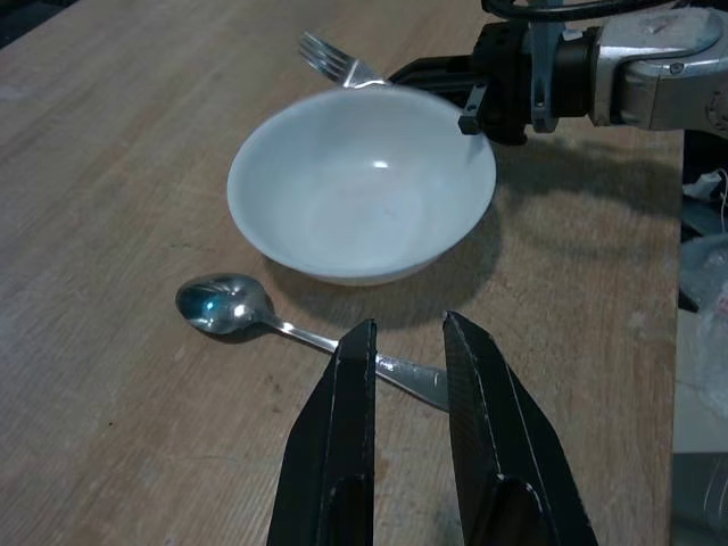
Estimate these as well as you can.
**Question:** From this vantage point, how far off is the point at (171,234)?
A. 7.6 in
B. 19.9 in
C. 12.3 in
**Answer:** C

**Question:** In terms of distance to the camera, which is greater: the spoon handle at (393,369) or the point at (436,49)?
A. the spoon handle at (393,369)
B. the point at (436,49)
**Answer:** B

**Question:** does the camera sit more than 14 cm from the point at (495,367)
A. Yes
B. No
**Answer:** B

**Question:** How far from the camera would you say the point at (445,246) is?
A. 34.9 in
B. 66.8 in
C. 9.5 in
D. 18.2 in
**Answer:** C

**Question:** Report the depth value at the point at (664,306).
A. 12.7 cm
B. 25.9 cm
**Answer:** B

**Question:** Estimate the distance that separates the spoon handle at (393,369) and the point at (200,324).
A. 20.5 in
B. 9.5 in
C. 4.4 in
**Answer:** C

